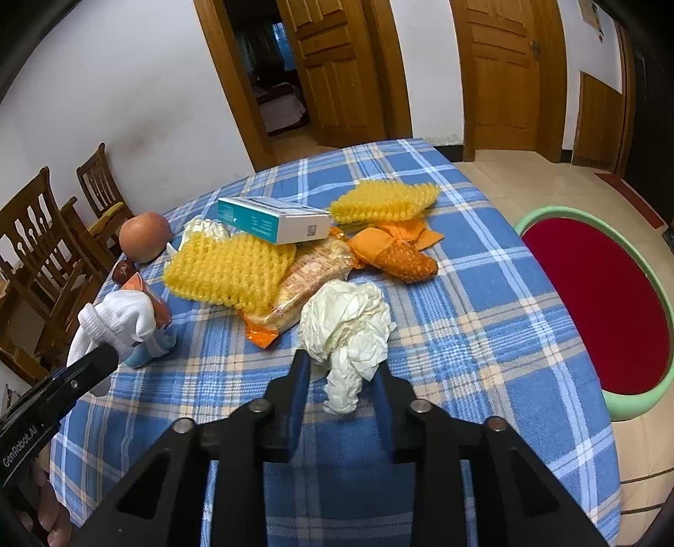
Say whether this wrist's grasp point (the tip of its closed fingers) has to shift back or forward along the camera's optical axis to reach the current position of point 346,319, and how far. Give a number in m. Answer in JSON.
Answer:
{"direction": "back", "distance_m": 0.018}

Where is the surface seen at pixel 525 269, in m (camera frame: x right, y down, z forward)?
(0.138, -0.017, 0.153)

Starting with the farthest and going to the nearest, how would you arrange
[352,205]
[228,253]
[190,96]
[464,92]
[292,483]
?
[464,92], [190,96], [352,205], [228,253], [292,483]

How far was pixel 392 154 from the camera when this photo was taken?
30.6 cm

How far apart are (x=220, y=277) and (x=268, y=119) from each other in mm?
3327

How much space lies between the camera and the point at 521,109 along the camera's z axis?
1196 mm

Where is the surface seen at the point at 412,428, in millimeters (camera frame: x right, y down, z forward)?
(24, 43, 72)

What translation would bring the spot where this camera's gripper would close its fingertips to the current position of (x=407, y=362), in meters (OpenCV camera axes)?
(0.037, 0.002, 0.006)

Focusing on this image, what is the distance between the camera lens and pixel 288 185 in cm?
30.6

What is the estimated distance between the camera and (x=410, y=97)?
1103 mm

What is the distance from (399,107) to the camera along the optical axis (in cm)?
114.3

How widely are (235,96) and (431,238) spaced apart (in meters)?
1.470

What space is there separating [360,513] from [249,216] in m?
0.189

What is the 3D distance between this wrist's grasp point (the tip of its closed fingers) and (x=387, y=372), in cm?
3.4

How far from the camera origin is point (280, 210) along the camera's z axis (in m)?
0.161

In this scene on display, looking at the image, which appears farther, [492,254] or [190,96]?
[190,96]

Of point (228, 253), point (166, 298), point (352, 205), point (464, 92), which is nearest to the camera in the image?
point (228, 253)

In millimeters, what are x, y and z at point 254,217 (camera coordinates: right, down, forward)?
(-56, -50, 162)

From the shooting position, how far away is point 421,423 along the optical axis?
7.1 centimetres

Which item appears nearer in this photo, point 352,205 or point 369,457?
point 369,457

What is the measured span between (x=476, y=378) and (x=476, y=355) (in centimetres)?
1.5

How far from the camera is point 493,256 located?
166 mm

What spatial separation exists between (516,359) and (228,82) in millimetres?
1593

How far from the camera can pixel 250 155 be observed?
1.325 metres

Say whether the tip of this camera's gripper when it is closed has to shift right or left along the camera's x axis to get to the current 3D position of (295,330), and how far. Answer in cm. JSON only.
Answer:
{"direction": "left", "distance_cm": 2.8}

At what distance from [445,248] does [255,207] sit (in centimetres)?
14.0

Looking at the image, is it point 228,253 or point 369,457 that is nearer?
point 369,457
